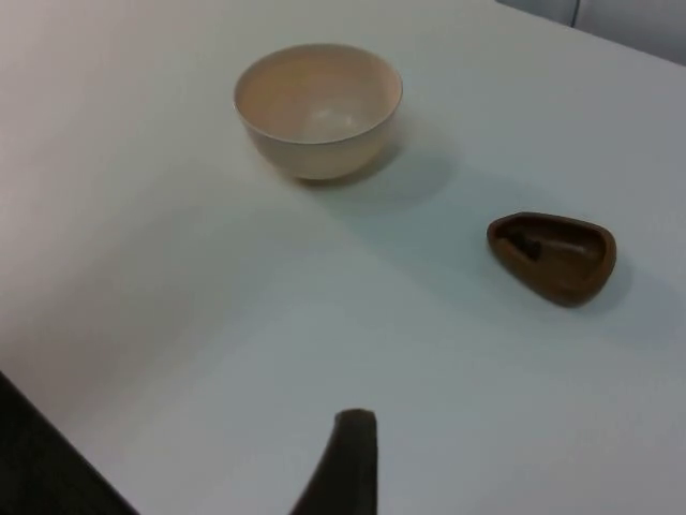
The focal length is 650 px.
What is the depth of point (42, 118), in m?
0.653
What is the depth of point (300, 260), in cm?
52.4
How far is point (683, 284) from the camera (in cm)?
49.9
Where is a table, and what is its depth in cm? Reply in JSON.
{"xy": [129, 408], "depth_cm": 43.9}
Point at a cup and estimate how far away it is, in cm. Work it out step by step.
Position in the image: (552, 256)
Endpoints: (486, 234), (610, 276)
Apparent size = sqrt((610 - 486)**2 + (276 - 234)**2) = 131 px
Actual size ~ 9.5 cm
Distance = focal length * actual size / apparent size = 650 * 9.5 / 131 = 47.1 cm
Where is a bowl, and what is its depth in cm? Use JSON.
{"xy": [318, 107], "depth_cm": 63.0}
